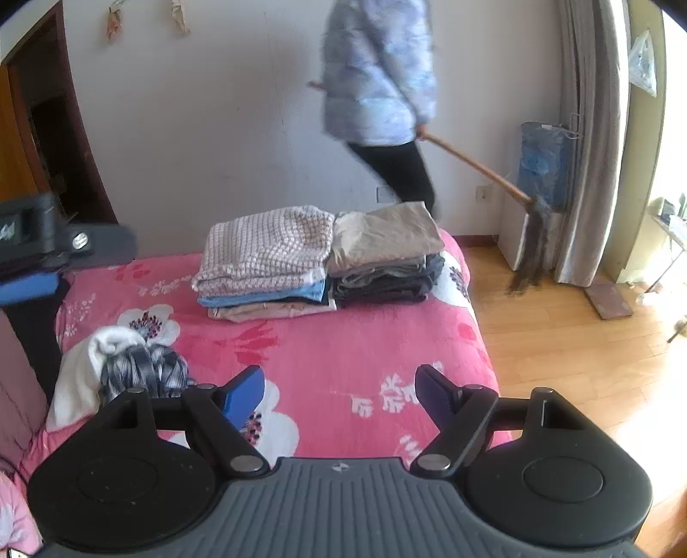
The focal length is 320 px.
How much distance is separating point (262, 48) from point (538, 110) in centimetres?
122.2

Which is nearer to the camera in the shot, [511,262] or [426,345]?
[426,345]

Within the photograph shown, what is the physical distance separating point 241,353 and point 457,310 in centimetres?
42.8

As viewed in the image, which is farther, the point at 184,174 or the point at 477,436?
the point at 184,174

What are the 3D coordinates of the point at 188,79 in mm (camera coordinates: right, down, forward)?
(-678, -963, 1085)

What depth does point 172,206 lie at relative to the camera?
1.509 meters

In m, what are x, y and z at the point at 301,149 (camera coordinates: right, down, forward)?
(-0.169, -0.636, 1.312)

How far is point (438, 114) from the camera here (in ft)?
3.812

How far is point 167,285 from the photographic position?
2.607 feet

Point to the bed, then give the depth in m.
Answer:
[344, 344], 0.581 m

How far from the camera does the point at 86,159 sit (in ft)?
4.276

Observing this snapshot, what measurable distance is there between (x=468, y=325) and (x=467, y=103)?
1.056 metres

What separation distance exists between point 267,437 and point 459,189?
4.408 ft

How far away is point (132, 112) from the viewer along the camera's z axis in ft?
3.825

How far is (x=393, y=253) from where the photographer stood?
1.924 ft

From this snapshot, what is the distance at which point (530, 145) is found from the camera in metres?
1.042

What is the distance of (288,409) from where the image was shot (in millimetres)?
494
